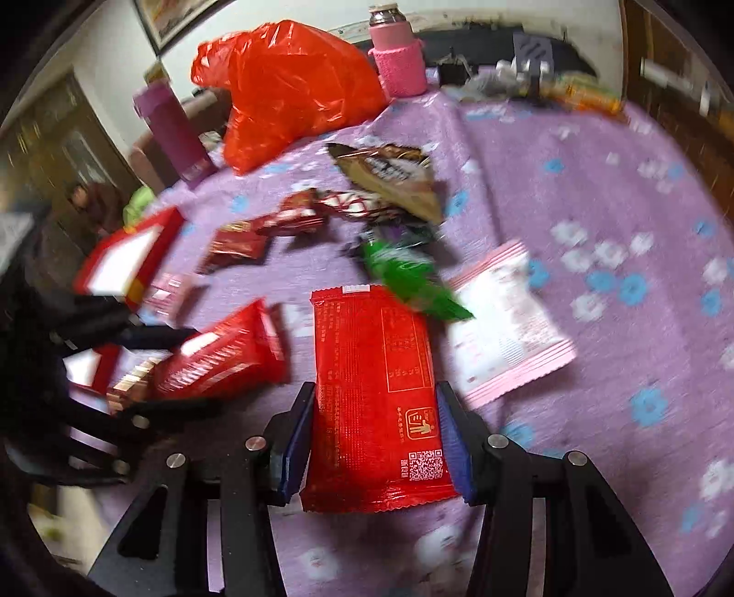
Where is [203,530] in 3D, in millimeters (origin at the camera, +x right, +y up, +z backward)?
(-47, -59, -50)

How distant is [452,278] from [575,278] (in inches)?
2.99

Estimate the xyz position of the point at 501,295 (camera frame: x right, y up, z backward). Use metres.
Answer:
(0.055, 0.009, -0.114)

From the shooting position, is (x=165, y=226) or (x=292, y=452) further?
(x=165, y=226)

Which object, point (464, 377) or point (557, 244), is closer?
point (464, 377)

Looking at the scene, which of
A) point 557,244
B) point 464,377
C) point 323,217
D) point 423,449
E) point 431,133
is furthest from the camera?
point 431,133

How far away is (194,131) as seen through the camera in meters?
0.32

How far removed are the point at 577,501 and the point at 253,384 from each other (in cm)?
15.5

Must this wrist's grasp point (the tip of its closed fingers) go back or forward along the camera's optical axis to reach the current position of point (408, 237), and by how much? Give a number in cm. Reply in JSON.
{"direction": "forward", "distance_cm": 2.3}

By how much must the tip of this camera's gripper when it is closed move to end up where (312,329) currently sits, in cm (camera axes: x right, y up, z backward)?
(-3.7, 2.9, -3.3)

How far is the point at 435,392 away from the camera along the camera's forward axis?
0.354 ft

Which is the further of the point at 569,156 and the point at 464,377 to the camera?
the point at 569,156

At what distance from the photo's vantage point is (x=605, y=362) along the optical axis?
4.08 inches

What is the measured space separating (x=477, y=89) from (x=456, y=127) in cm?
19.8

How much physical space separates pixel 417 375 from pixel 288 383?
0.07 m

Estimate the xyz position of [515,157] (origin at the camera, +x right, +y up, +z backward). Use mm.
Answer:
(129, 146, -207)

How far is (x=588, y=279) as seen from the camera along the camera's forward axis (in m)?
0.13

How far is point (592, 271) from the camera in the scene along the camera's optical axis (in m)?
0.13

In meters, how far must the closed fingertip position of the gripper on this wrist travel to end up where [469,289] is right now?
0.07

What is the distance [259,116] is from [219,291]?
0.26 m

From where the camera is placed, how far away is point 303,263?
19.5cm

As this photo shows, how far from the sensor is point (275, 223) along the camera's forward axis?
18.9 centimetres

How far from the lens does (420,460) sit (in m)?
0.09

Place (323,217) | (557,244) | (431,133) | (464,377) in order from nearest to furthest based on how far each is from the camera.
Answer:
(464,377), (557,244), (323,217), (431,133)

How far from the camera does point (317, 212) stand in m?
0.18

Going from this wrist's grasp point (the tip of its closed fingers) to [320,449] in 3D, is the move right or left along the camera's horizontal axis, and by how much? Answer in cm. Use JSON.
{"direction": "left", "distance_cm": 2.1}

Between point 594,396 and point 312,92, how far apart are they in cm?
42.6
